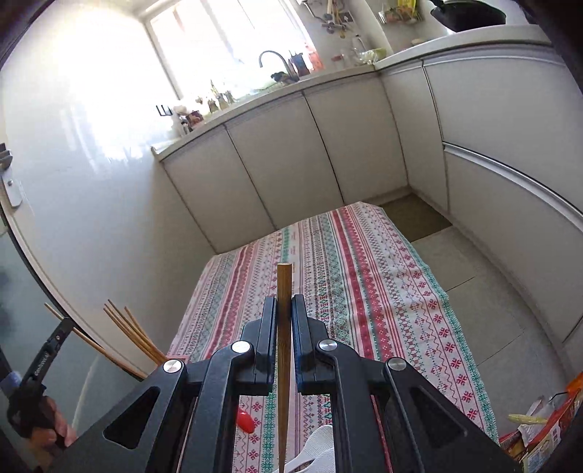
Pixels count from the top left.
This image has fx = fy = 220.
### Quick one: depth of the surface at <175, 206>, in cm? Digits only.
107.0

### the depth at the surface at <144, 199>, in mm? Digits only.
849

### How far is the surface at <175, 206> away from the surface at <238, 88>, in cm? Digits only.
102.0

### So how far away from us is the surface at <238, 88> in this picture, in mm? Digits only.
1335

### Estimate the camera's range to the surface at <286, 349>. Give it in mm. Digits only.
122

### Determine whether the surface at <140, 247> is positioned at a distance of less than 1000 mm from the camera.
yes

